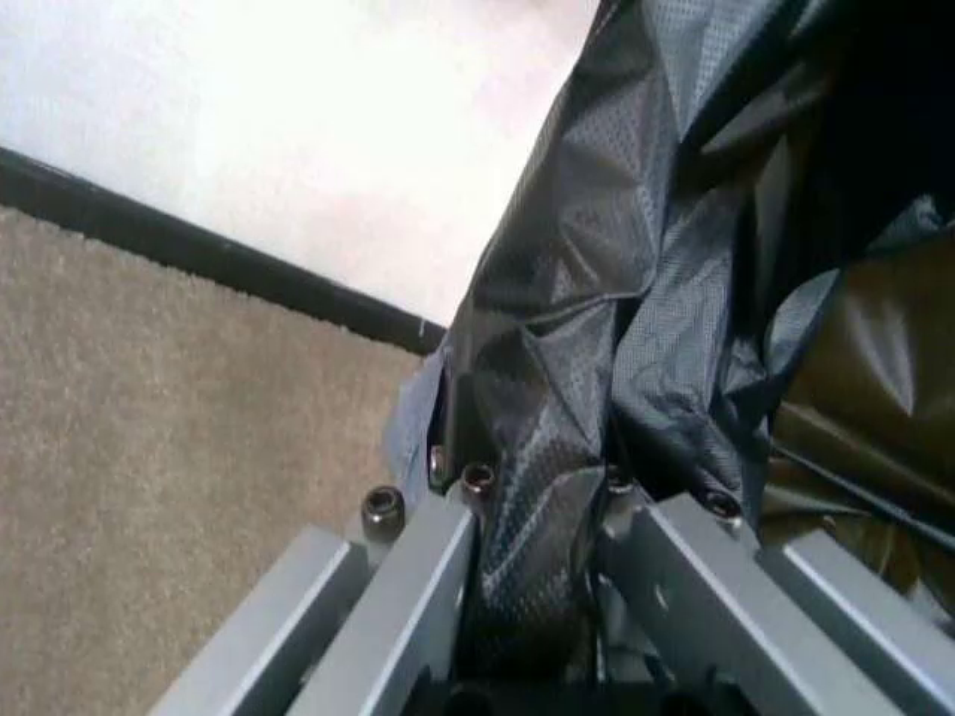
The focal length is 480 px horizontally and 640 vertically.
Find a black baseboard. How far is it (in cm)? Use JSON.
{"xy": [57, 197], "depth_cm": 40.0}
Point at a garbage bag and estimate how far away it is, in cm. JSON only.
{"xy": [734, 148], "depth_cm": 11.2}
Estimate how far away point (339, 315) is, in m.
0.58
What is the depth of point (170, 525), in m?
0.41
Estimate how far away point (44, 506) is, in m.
0.36
